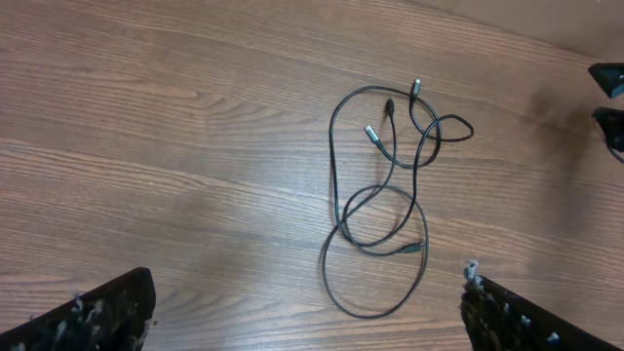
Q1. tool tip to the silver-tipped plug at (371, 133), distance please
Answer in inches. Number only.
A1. 17.6

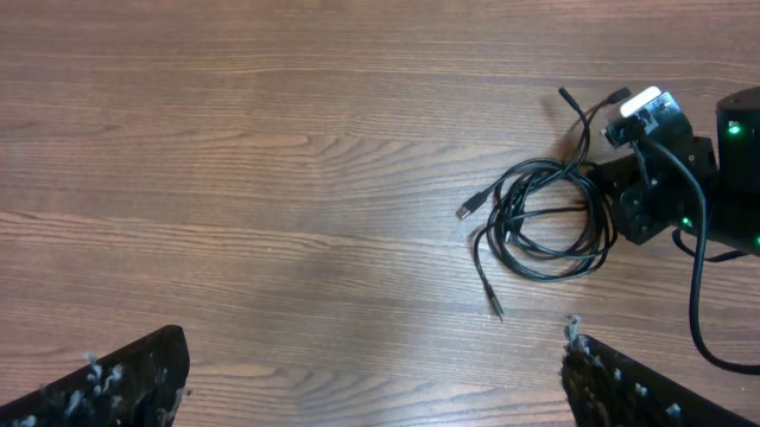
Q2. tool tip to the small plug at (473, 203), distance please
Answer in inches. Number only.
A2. 15.4

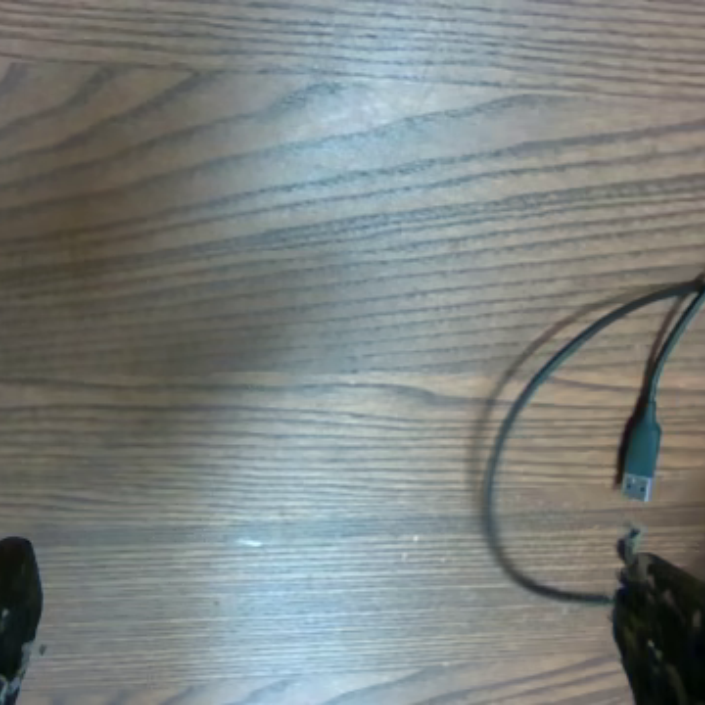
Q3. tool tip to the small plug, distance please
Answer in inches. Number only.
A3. 10.3

